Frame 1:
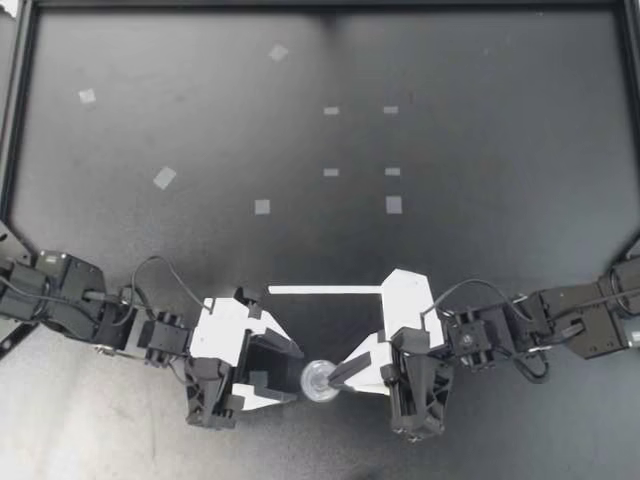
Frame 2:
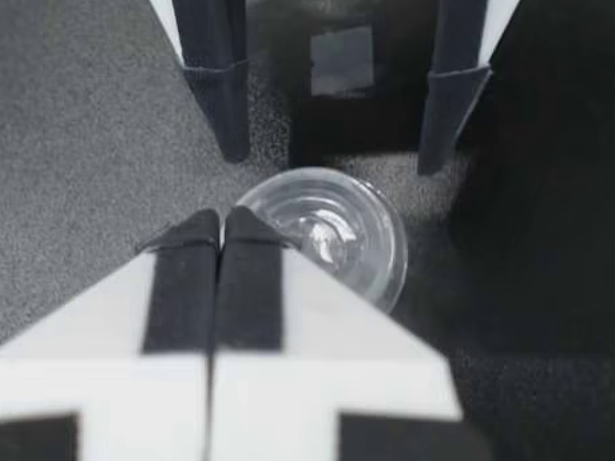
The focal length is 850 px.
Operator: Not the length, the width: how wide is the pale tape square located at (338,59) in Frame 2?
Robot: 1.9 cm.
